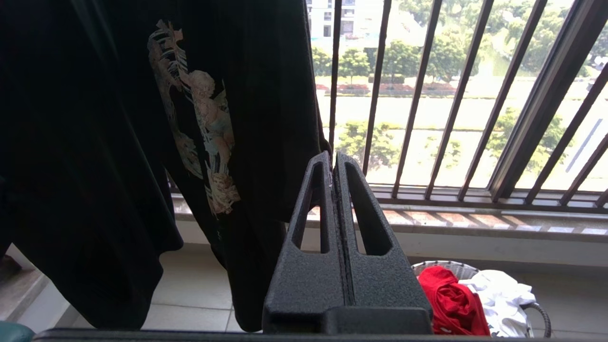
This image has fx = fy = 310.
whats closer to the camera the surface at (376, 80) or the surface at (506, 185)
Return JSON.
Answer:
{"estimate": "surface at (376, 80)"}
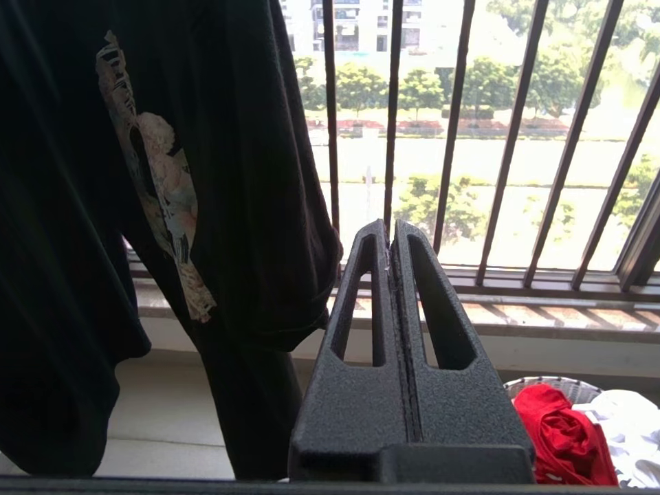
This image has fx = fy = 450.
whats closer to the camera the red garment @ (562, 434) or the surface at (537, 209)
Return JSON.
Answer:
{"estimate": "red garment @ (562, 434)"}
